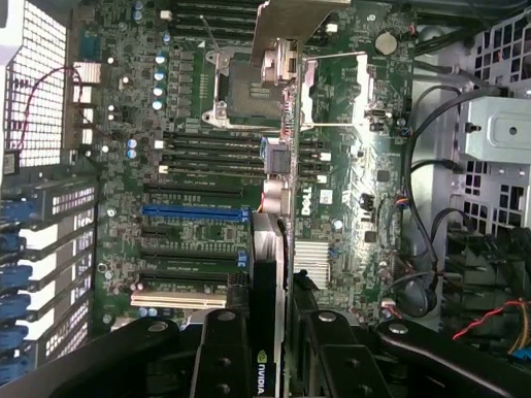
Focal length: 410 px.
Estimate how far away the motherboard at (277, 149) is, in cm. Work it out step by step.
Actual size ≈ 28.9 cm
Edges: (92, 158), (403, 143)
Size in pixels = √((403 − 92)² + (158 − 143)²) = 311 px
Depth = focal length × actual size / size in pixels = 410 × 28.9 / 311 = 38.1 cm
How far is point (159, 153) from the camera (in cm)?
36.8
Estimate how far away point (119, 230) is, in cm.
37.5
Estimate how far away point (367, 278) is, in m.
0.385
